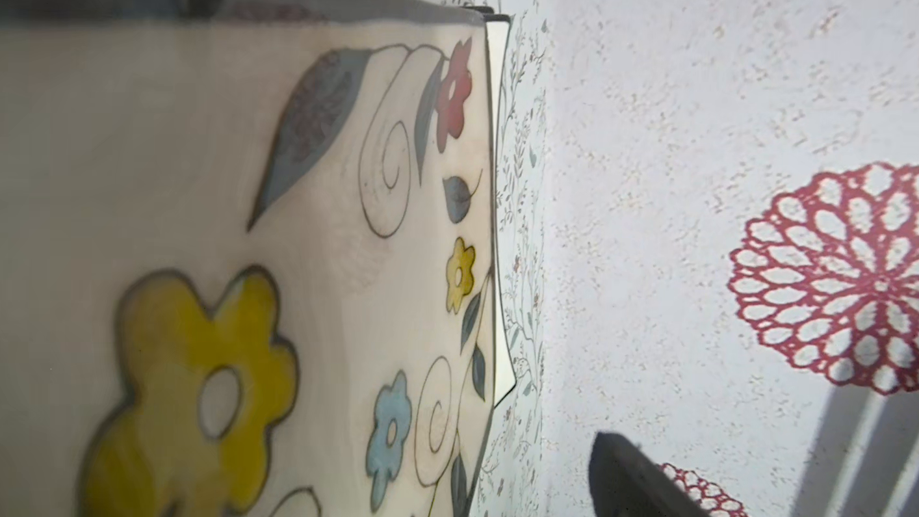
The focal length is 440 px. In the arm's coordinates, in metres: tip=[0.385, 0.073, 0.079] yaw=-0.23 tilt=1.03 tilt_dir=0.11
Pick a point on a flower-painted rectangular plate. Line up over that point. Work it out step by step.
Flower-painted rectangular plate: pixel (231, 437)
Spot straight below the gripper: (195, 363)
Gap right in the image ≈ -0.014 m (measured in the arm's xy plane; from this camera angle, the point appears right of the landing spot)
Gap up in the image ≈ 0.000 m
Image right, in the arm's axes = (cos(yaw), sin(yaw)) = (cos(-0.23), sin(-0.23)) = (0.974, -0.228)
Image up, in the arm's axes = (-sin(yaw), cos(yaw)) = (0.228, 0.974)
Move = gap right × image right + gap up × image up = -0.014 × (0.974, -0.228) + 0.000 × (0.228, 0.974) = (-0.014, 0.003) m
Target = tip + move = (0.385, 0.073) + (-0.014, 0.003) = (0.371, 0.076) m
Distance to move = √((-0.014)² + 0.003²) = 0.014 m
Lined up before the move (within 0.02 m)? 0.014 < 0.02, so yes
